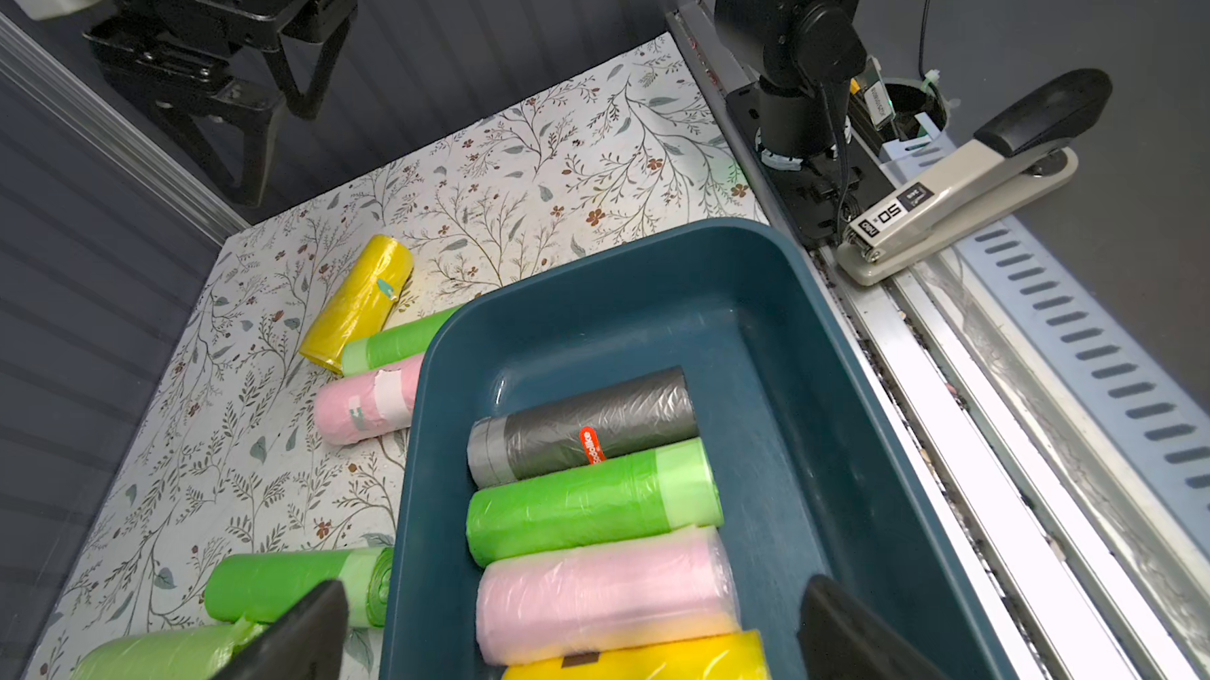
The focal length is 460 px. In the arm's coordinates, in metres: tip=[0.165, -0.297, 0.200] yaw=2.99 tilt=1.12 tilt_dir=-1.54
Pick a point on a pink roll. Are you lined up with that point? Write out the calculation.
Pink roll: pixel (649, 589)
Spot straight below the gripper: (689, 646)
Error right in the picture: about -0.013 m
Error up in the picture: about 0.020 m
Picture right, in the arm's axes = (cos(yaw), sin(yaw)) = (cos(2.99), sin(2.99)) = (-0.989, 0.151)
Picture up, in the arm's axes = (-sin(yaw), cos(yaw)) = (-0.151, -0.989)
Move = error right * picture right + error up * picture up = -0.013 * (-0.989, 0.151) + 0.020 * (-0.151, -0.989) = (0.010, -0.022) m
Target = tip + move = (0.165, -0.297) + (0.010, -0.022) = (0.175, -0.319) m
Distance to move = sqrt(0.010^2 + (-0.022)^2) = 0.024 m
Lined up (within 0.02 m)? 0.024 >= 0.02, so no
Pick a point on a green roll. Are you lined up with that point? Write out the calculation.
Green roll: pixel (645, 493)
Spot straight below the gripper: (689, 646)
Error right in the picture: about -0.013 m
Error up in the picture: about 0.065 m
Picture right, in the arm's axes = (cos(yaw), sin(yaw)) = (cos(2.99), sin(2.99)) = (-0.989, 0.151)
Picture up, in the arm's axes = (-sin(yaw), cos(yaw)) = (-0.151, -0.989)
Move = error right * picture right + error up * picture up = -0.013 * (-0.989, 0.151) + 0.065 * (-0.151, -0.989) = (0.003, -0.066) m
Target = tip + move = (0.165, -0.297) + (0.003, -0.066) = (0.168, -0.363) m
Distance to move = sqrt(0.003^2 + (-0.066)^2) = 0.066 m
Lined up (within 0.02 m)? 0.066 >= 0.02, so no
